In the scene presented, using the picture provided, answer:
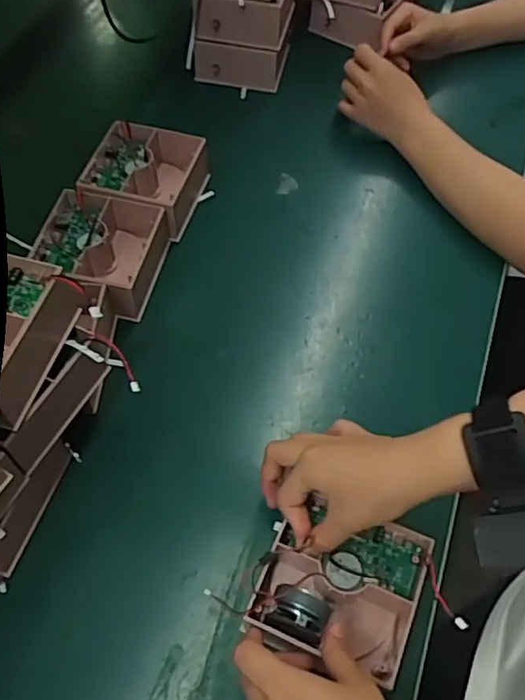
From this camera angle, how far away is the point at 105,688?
39.2cm

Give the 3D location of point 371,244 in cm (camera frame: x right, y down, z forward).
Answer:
(10.9, -10.5, 60.9)

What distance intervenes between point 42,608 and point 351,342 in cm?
33.1

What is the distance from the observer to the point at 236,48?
69.8 centimetres

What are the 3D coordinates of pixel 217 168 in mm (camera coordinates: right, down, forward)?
(-49, -195, 654)

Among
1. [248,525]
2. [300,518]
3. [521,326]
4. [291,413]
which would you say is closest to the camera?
[300,518]

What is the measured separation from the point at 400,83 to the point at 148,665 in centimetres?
60.7

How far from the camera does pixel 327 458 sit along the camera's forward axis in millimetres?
375

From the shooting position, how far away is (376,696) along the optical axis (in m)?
0.317

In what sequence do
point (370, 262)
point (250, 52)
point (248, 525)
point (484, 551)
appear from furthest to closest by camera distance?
point (250, 52) > point (370, 262) > point (248, 525) > point (484, 551)

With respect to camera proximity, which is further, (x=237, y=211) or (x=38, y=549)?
(x=237, y=211)

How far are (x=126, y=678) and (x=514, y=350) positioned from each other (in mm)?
615

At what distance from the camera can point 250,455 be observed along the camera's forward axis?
0.504 metres

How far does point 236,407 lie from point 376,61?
15.88 inches

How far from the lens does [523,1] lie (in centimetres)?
76.9

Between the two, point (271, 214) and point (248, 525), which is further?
point (271, 214)

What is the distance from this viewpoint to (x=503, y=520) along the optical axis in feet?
1.070

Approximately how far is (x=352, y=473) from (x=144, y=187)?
1.229 ft

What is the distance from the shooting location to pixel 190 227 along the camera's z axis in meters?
0.616

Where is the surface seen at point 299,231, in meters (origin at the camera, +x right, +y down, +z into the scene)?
(0.037, -0.121, 0.621)

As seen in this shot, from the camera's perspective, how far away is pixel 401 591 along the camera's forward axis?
15.77 inches

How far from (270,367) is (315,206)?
0.632 ft

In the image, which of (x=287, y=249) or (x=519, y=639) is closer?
(x=519, y=639)
